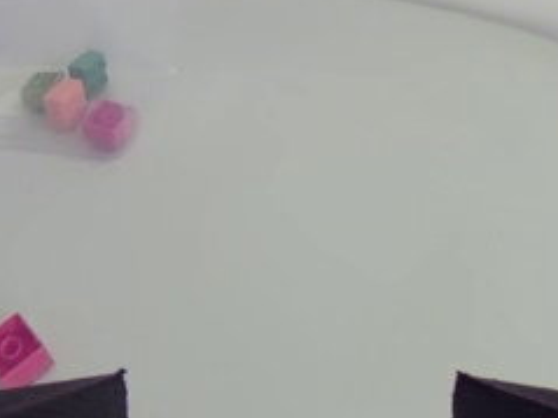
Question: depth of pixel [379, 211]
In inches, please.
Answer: Somewhere near 14.6 inches.

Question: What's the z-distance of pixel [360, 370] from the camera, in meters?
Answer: I'd estimate 0.283 meters.

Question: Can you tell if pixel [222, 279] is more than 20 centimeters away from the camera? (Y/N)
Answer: Y

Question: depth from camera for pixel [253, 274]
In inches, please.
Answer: Roughly 12.9 inches from the viewpoint.

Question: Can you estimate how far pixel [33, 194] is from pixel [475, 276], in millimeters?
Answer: About 321 millimeters, straight-line.

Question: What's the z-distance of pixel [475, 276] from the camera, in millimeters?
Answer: I'd estimate 333 millimeters.

